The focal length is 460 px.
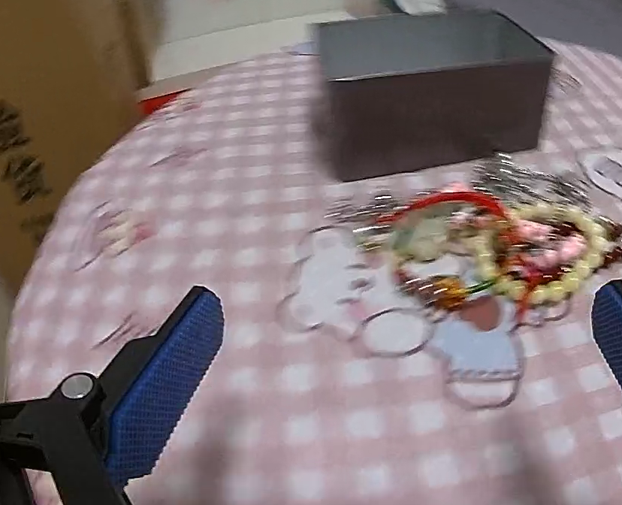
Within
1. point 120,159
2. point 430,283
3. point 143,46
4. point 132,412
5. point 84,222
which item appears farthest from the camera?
point 143,46

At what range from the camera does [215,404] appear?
18.4cm

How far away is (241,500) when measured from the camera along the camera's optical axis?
6.10 inches

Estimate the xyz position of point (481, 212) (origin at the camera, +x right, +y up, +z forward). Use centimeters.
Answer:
(8.8, 2.0, 22.9)

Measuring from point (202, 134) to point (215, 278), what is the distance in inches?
5.45

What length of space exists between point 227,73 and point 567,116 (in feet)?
0.96

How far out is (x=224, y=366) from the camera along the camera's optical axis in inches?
7.77

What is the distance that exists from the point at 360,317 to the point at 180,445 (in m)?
0.10

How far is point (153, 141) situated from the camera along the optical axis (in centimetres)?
32.8

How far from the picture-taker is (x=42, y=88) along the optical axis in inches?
27.51

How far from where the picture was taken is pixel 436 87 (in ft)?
0.77

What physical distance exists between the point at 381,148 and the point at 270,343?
129mm

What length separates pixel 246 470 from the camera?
0.16 metres

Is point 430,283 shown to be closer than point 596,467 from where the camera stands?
No

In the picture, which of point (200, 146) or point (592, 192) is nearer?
point (592, 192)

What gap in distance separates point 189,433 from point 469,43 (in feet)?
1.02

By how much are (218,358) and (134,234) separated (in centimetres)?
10.2

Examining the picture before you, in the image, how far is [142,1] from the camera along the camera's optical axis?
105.5 centimetres

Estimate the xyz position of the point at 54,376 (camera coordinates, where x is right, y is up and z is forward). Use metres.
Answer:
(-0.126, -0.065, 0.196)

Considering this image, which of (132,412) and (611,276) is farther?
(611,276)

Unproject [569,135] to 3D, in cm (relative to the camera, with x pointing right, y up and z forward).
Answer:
(17.8, 7.7, 27.9)

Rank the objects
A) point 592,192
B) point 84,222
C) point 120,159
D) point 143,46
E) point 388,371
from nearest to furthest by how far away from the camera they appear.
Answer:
point 388,371 → point 592,192 → point 84,222 → point 120,159 → point 143,46

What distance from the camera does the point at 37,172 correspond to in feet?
2.65
